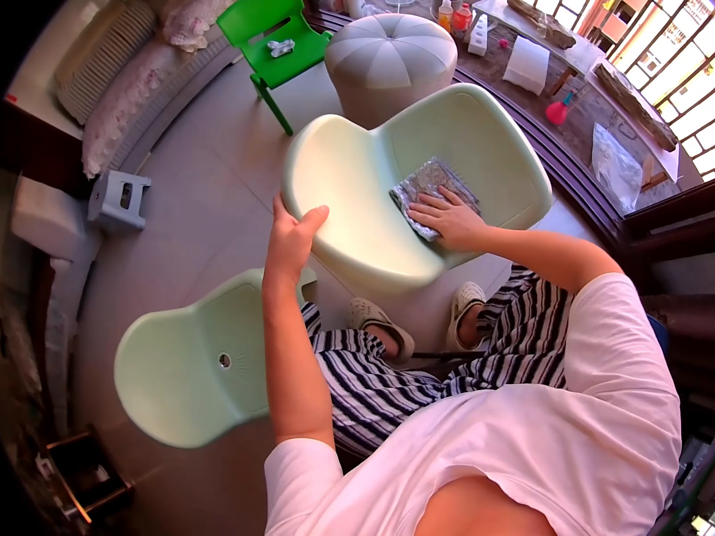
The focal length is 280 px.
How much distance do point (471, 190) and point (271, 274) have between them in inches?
15.24

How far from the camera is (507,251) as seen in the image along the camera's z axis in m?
0.36

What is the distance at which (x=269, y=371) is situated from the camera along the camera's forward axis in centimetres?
30.5

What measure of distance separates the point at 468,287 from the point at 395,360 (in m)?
0.30

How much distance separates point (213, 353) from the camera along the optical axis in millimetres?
590

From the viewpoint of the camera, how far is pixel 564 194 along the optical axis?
0.79 metres

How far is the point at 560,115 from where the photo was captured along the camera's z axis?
30.67 inches

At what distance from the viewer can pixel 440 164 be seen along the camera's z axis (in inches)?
18.87

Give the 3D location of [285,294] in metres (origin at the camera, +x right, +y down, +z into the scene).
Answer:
(-0.082, 0.029, 0.305)

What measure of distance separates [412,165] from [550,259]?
33.2 cm

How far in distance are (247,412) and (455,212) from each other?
24.84 inches

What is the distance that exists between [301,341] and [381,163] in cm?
36.8

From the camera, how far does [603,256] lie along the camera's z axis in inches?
9.39

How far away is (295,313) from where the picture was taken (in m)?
0.32

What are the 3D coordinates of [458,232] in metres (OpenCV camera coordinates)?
(0.162, -0.058, 0.421)

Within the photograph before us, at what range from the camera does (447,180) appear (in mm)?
487

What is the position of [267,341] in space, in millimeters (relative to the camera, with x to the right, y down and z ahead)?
(-108, 85, 307)
